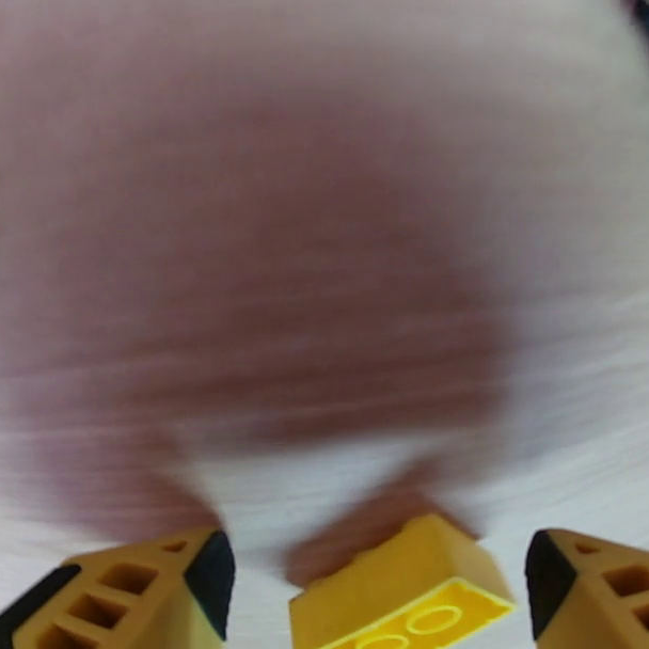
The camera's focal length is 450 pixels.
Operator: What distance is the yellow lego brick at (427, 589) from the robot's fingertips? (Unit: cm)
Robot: 1.4 cm
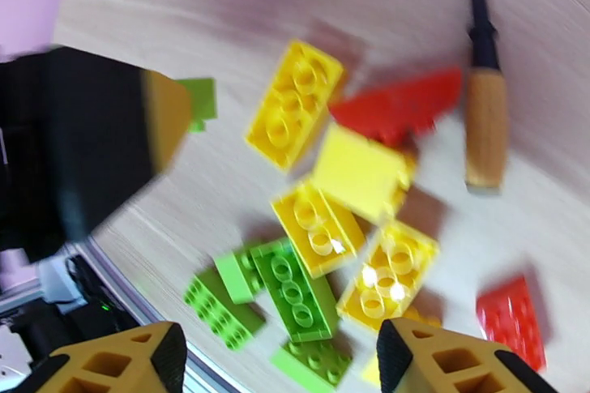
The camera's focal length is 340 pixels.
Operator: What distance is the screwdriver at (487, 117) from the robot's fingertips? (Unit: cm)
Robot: 12.0 cm
